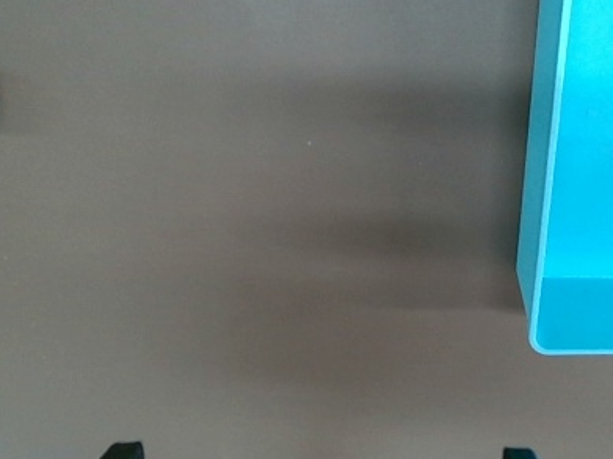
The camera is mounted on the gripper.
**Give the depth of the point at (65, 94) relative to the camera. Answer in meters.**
The distance from the camera to the point at (65, 94) is 0.487 m.

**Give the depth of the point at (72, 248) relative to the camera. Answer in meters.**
The distance from the camera to the point at (72, 248) is 0.535 m.

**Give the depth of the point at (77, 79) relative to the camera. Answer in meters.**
The distance from the camera to the point at (77, 79) is 0.481 m.

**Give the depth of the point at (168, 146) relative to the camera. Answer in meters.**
The distance from the camera to the point at (168, 146) is 0.490 m.

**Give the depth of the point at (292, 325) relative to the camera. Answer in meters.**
The distance from the camera to the point at (292, 325) is 0.535 m.

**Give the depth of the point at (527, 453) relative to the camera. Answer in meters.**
The distance from the camera to the point at (527, 453) is 0.136 m.

